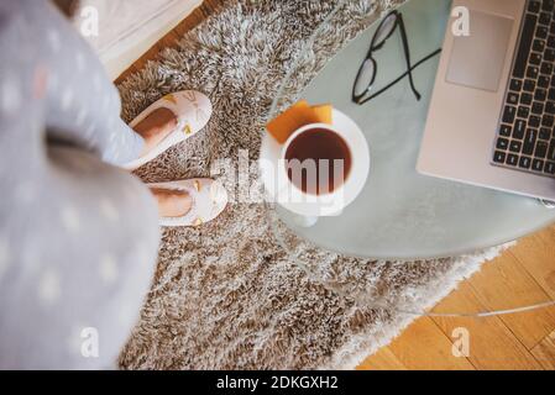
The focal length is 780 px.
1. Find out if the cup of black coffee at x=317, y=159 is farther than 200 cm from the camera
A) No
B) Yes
A) No
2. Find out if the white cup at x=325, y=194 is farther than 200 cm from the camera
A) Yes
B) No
B) No
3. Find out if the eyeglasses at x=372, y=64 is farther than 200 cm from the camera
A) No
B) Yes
A) No
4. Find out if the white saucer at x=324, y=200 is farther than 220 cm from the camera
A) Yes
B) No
B) No
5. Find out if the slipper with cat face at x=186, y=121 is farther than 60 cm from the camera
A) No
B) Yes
B) Yes
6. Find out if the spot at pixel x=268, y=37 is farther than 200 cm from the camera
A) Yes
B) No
B) No
